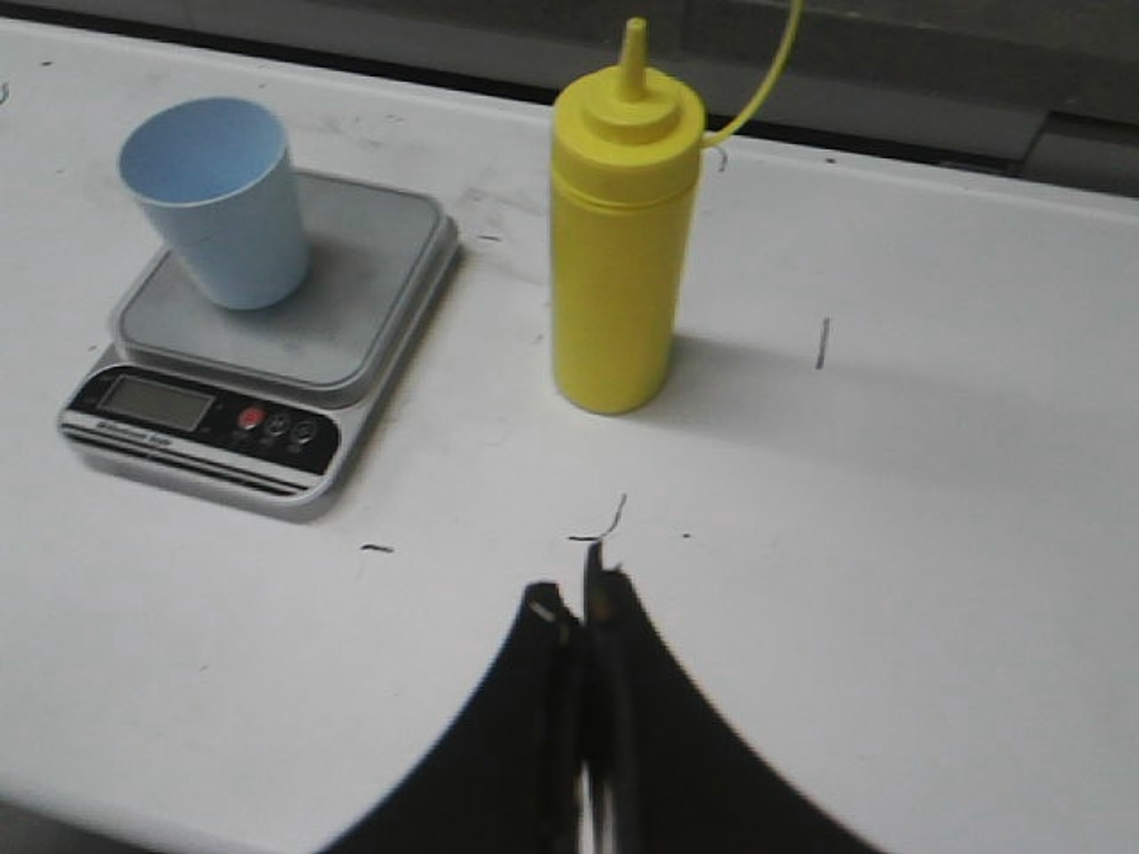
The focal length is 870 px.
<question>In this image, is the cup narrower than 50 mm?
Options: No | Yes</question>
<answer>No</answer>
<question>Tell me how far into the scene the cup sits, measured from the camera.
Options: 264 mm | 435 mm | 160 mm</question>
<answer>435 mm</answer>
